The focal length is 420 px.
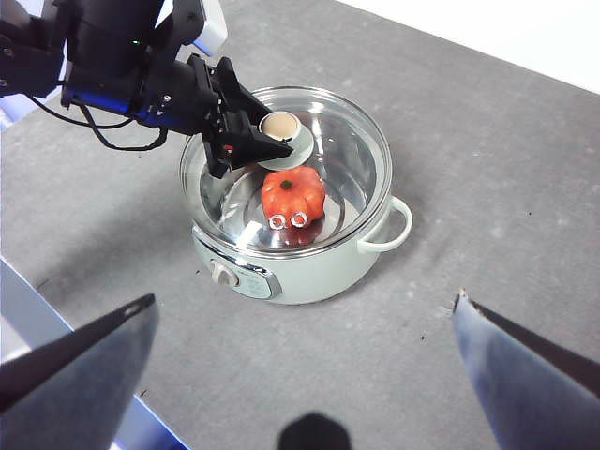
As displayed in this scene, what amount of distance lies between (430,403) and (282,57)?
0.645 m

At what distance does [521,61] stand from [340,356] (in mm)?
607

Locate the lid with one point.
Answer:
[320, 159]

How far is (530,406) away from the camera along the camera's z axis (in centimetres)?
9.5

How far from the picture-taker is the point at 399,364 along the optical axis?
0.485 metres

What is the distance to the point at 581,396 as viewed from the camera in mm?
80

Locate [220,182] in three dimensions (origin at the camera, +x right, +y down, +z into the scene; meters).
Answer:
(-0.113, -0.054, 0.549)

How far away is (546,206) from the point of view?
0.588 m

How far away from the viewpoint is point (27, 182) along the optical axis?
0.673m

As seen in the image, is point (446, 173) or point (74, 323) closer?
point (74, 323)

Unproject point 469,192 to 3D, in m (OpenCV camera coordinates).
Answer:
(0.232, -0.045, 0.610)

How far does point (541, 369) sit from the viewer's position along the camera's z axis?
0.091 metres

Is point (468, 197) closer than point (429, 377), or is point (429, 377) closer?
point (429, 377)

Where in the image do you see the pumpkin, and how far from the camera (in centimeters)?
(292, 193), 49.3 centimeters

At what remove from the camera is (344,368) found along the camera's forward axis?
19.16 inches

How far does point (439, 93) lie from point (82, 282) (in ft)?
2.051

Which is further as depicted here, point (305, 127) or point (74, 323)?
point (74, 323)

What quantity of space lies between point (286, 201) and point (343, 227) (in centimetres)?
10.1

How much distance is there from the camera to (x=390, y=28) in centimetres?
83.5
